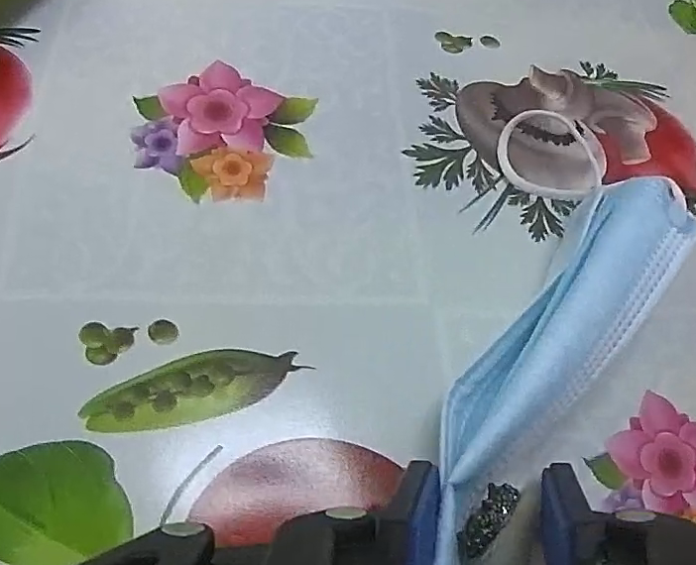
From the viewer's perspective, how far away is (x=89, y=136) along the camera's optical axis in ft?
0.75

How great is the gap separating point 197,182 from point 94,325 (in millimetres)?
56

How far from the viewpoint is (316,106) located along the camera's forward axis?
252 mm

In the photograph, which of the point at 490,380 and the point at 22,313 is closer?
the point at 490,380

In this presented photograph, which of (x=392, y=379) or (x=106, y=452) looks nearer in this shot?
(x=106, y=452)

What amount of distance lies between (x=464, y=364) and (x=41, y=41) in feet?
0.61

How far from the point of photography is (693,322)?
0.24 meters

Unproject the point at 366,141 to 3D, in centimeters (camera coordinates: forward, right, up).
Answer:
(24.8, 0.5, 4.7)

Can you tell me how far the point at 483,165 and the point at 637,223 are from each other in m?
0.07

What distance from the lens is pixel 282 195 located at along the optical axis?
9.12 inches

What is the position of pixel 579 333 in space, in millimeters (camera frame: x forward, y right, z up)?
(170, 55, -12)

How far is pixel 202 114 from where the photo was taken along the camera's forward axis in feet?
0.79

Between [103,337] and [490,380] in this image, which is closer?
[490,380]

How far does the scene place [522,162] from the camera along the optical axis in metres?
0.26

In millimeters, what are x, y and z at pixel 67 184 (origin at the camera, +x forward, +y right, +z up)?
(218, -88, 30)

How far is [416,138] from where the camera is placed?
25.3 centimetres

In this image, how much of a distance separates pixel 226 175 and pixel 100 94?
0.183ft

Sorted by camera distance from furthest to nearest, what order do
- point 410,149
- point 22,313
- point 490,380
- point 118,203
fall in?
1. point 410,149
2. point 118,203
3. point 22,313
4. point 490,380

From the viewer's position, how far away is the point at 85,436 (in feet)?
0.60

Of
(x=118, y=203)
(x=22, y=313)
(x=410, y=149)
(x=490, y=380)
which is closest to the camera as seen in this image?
(x=490, y=380)

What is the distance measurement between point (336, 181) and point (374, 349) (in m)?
0.06

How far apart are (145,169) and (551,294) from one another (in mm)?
130

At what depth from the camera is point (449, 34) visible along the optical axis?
0.930 feet
